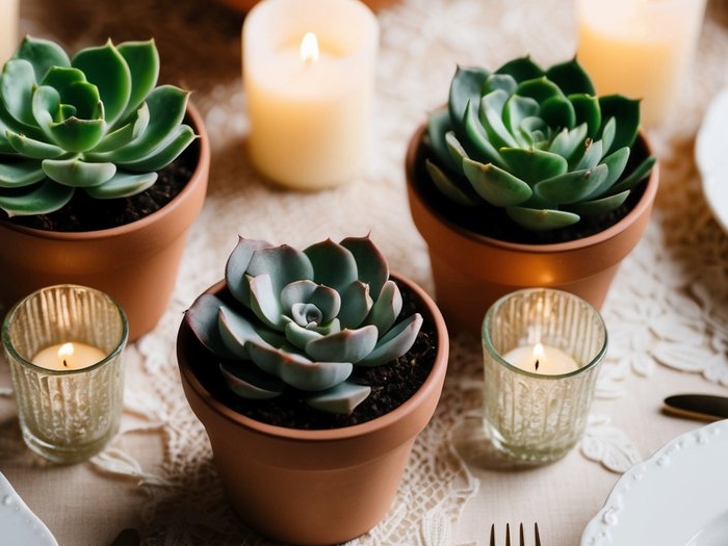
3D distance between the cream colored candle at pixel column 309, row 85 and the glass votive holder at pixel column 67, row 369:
21 cm
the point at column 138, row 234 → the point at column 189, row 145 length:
6 cm
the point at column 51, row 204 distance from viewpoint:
92 cm
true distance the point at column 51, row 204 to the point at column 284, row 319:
12 cm
